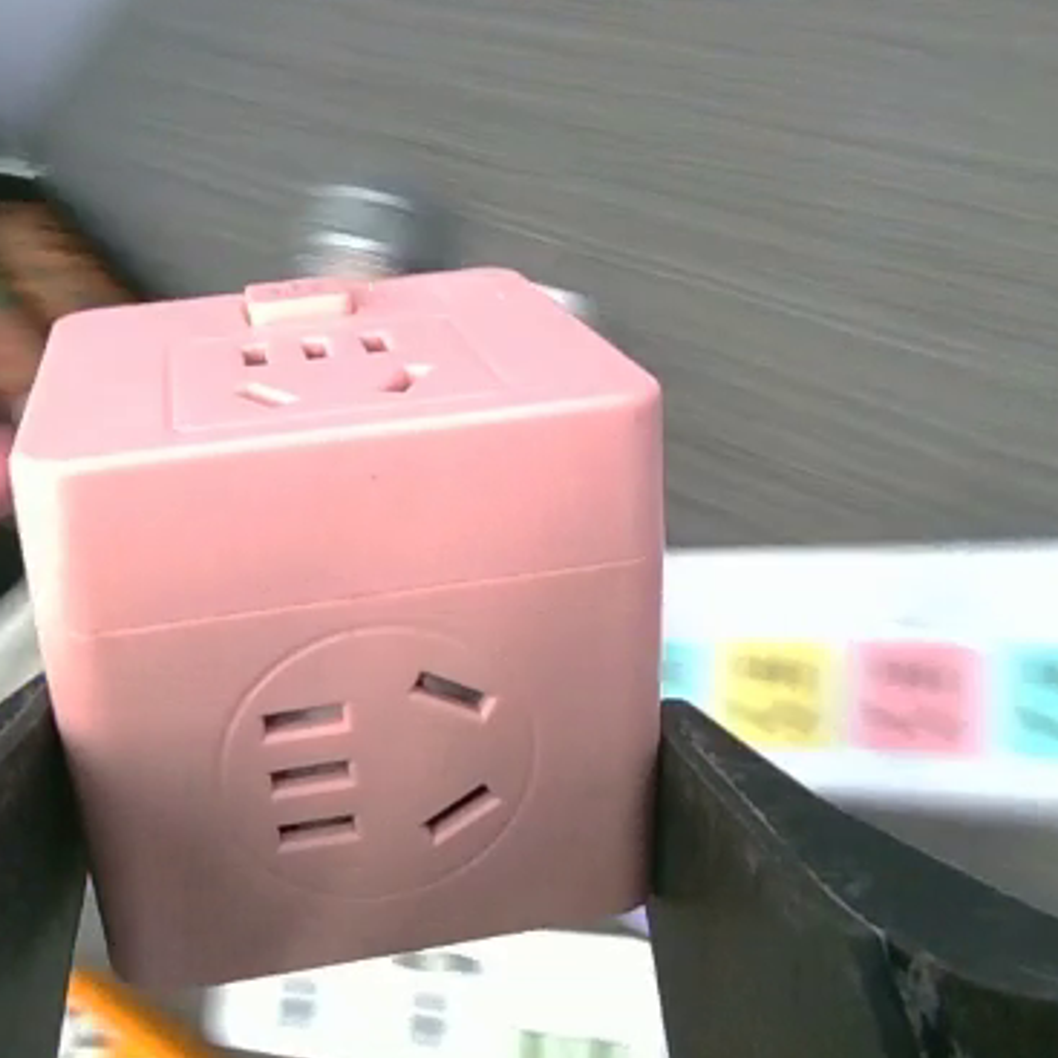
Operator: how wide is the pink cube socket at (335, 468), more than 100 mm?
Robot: Nope
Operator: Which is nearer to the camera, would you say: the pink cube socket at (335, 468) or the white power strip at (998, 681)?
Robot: The pink cube socket
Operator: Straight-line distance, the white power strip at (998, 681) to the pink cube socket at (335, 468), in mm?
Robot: 310 mm
